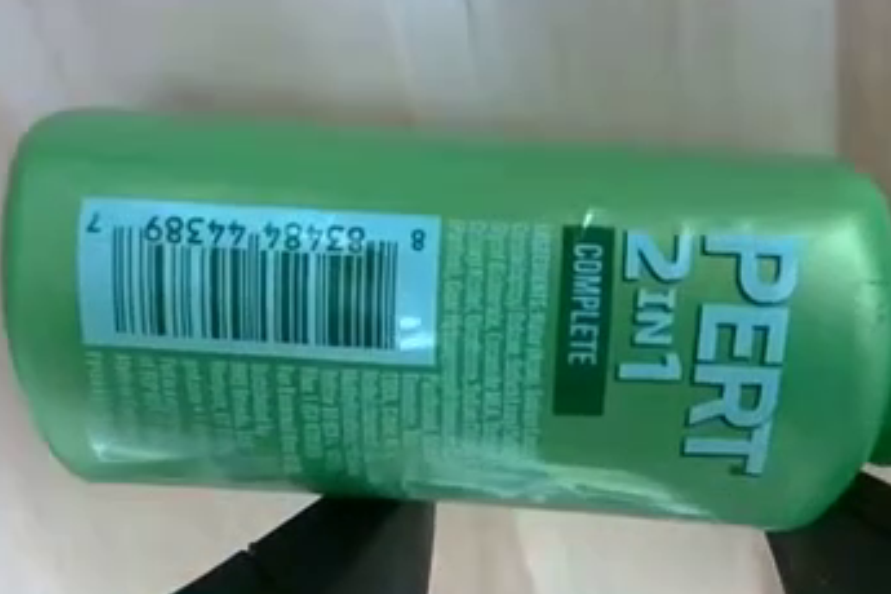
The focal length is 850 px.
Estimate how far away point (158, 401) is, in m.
0.068
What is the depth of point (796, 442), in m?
0.068
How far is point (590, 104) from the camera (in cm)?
8.4
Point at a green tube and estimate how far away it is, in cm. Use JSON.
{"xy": [334, 311], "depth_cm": 6.4}
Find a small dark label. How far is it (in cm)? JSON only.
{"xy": [587, 241], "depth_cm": 6.3}
